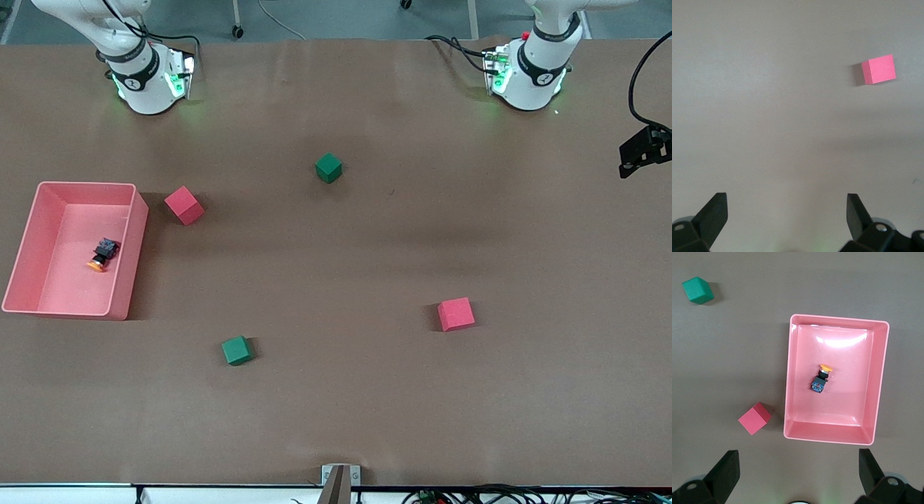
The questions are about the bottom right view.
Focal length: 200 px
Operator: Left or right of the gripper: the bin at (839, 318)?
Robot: Going by the photo, right.
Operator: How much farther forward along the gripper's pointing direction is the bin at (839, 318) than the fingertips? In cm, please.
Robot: Close to 33.8 cm.
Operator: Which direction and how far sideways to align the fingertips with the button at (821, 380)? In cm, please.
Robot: Approximately 3.9 cm to the right.
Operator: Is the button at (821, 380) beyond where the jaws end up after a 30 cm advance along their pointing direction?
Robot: Yep.
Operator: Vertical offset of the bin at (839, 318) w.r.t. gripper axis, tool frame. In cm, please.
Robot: Around 16.4 cm up, I think.
